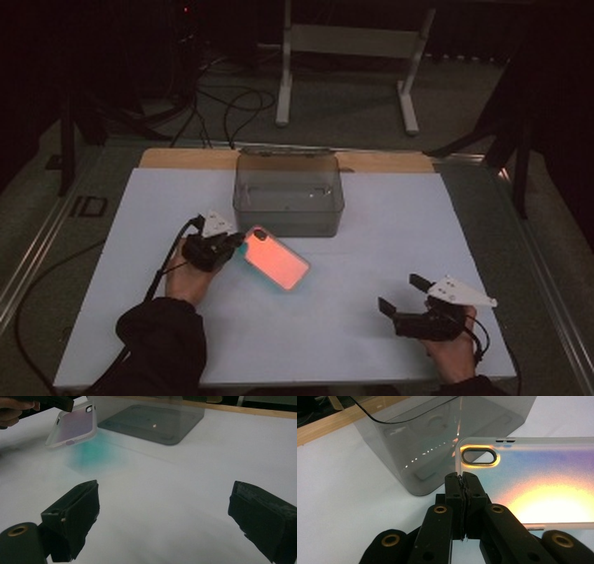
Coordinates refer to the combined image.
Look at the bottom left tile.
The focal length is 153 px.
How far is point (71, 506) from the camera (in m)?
0.063
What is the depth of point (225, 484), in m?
0.205
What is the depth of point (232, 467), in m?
0.227
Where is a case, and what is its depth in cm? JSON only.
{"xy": [75, 424], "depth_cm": 25.3}
